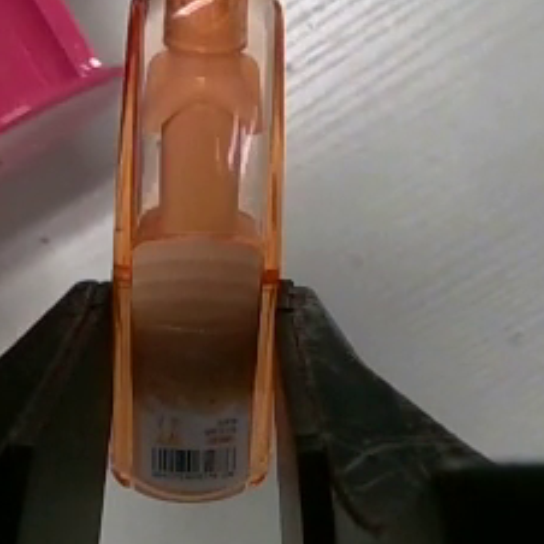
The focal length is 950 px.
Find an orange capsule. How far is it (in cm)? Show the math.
Pixel: (203, 126)
Opposite edges: (115, 228), (281, 233)
Size in the image = √((281 - 115)² + (233 - 228)²) = 166 px
Real size ≈ 2.4 cm
Distance from the camera = focal length · real size / size in the image = 950 · 2.4 / 166 = 13.7 cm
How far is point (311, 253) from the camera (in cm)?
29.2
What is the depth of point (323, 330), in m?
0.121
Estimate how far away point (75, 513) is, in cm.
10.5
